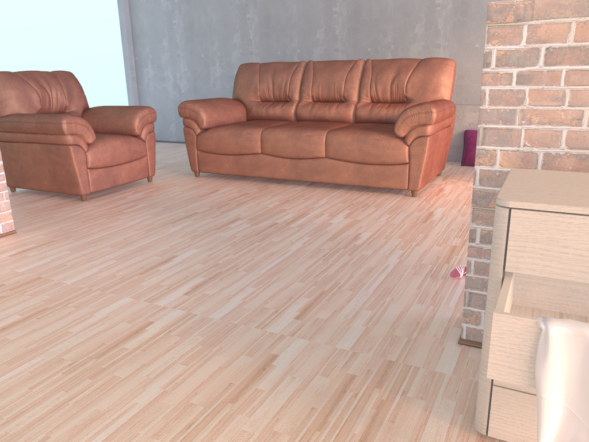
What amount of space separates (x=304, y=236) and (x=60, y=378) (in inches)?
60.9

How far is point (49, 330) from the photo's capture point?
1851 millimetres

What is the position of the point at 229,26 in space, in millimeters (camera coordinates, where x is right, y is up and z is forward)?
(-752, 2235, 5872)

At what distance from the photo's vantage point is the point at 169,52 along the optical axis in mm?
6342

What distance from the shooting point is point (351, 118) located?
4.31 m

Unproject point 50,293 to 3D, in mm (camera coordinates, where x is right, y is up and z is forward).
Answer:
(-1036, -306, 2163)

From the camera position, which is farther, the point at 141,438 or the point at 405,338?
the point at 405,338

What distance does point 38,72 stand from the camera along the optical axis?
411 centimetres

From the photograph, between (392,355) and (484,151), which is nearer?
(484,151)

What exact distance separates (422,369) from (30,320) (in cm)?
144

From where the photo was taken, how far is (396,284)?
7.17 feet

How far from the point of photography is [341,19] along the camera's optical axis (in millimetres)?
5265

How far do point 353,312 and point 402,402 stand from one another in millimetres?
556

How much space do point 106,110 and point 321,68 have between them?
6.14 ft

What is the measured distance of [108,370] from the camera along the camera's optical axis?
159 centimetres

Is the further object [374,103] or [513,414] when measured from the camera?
[374,103]

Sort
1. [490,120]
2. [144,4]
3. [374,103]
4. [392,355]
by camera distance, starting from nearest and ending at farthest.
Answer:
[490,120], [392,355], [374,103], [144,4]

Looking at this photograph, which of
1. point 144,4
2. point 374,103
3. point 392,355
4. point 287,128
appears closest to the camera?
point 392,355

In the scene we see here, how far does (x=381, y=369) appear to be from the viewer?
5.14 feet

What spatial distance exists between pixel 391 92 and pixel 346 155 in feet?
2.77

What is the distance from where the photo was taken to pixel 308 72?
14.9 feet

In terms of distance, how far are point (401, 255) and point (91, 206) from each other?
2.23m

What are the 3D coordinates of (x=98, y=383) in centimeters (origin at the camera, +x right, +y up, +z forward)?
(-59, -49, 153)
